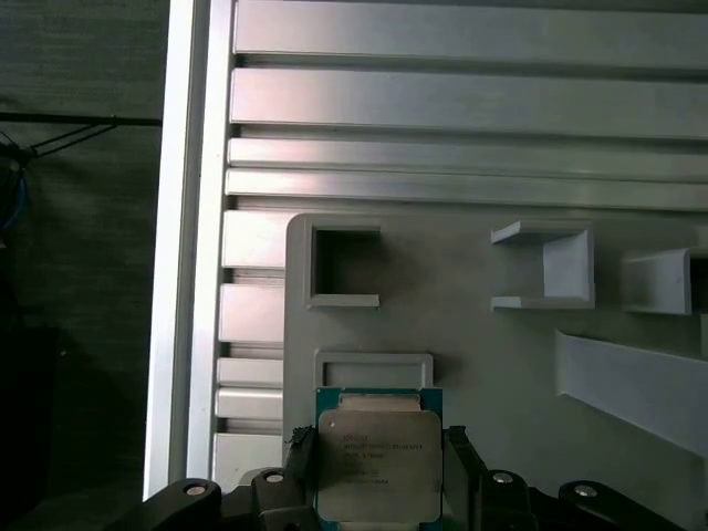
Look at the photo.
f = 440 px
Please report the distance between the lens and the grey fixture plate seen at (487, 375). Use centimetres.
The camera is 22.6 centimetres from the grey fixture plate seen at (487, 375).

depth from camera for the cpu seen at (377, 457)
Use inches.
5.9 inches or so.

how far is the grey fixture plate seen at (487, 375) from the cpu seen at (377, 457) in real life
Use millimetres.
The distance is about 99 millimetres.

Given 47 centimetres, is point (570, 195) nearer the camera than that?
Yes.

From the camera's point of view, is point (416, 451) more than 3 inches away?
Yes.

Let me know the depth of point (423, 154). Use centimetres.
I'd say 24.0 centimetres.

